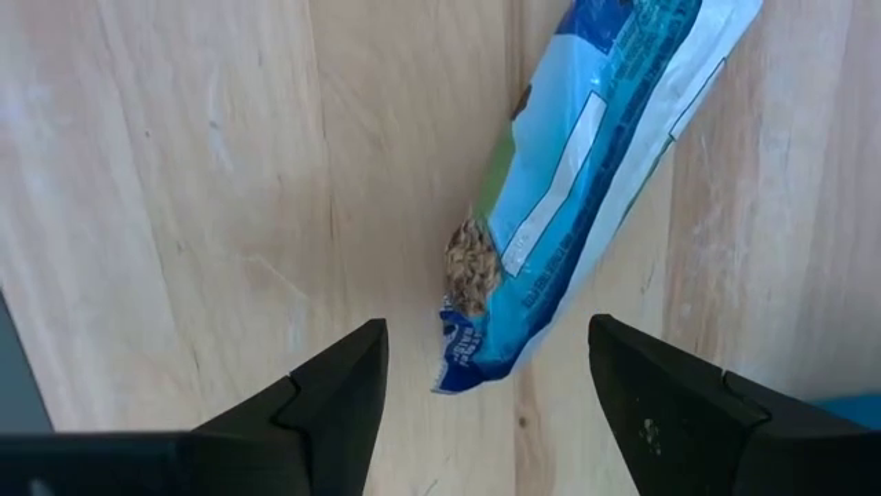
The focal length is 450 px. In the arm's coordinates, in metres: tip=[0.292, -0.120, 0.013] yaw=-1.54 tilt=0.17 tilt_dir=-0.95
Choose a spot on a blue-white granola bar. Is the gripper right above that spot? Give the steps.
Blue-white granola bar: pixel (585, 179)
Going straight down, the gripper lands at: (485, 330)
Gap right in the picture ≈ 0.019 m
Gap up in the picture ≈ 0.037 m
Picture right, in the arm's axes = (cos(yaw), sin(yaw)) = (cos(-1.54), sin(-1.54)) = (0.031, -1.000)
Picture up, in the arm's axes = (-sin(yaw), cos(yaw)) = (1.000, 0.031)
Move = gap right × picture right + gap up × picture up = 0.019 × (0.031, -1.000) + 0.037 × (1.000, 0.031) = (0.038, -0.018) m
Goal = tip + move = (0.292, -0.120) + (0.038, -0.018) = (0.330, -0.138) m
Distance to move = √(0.038² + (-0.018)²) = 0.042 m
Lined up (within 0.02 m)? 0.042 ≥ 0.02, so no
